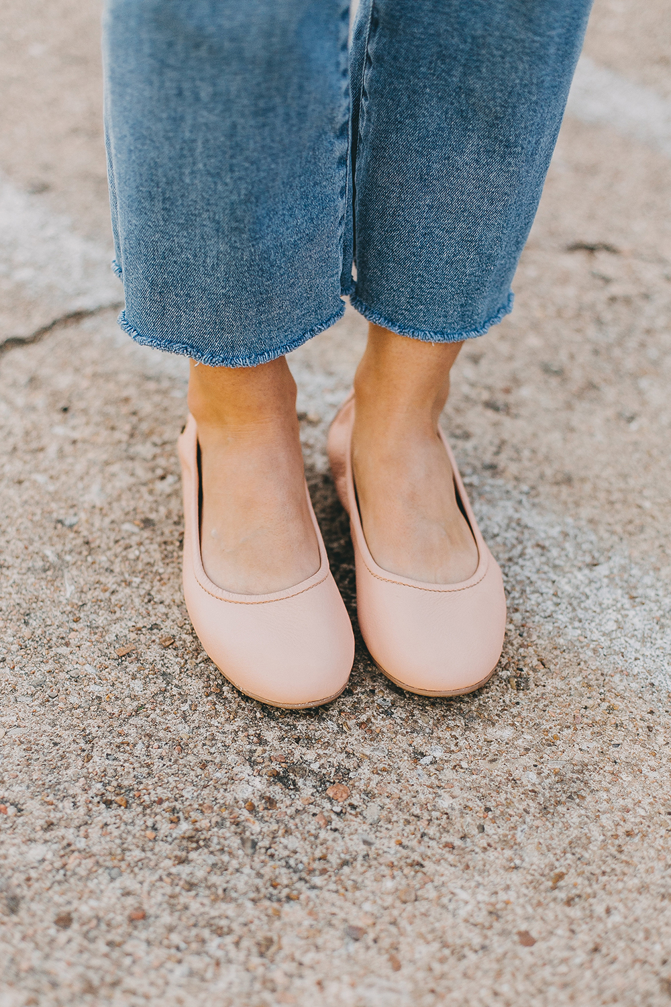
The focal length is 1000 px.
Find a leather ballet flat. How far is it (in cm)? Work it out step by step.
Location: (419, 608)
Edge pixels: (334, 421), (470, 690)
Size in pixels = sqrt((470 - 334)^2 + (690 - 421)^2) = 301 px
Real size ≈ 18.0 cm
Depth = focal length * real size / size in pixels = 1000 * 18.0 / 301 = 59.8 cm
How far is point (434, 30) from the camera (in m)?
0.510
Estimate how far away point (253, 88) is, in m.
0.474
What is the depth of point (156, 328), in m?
0.542
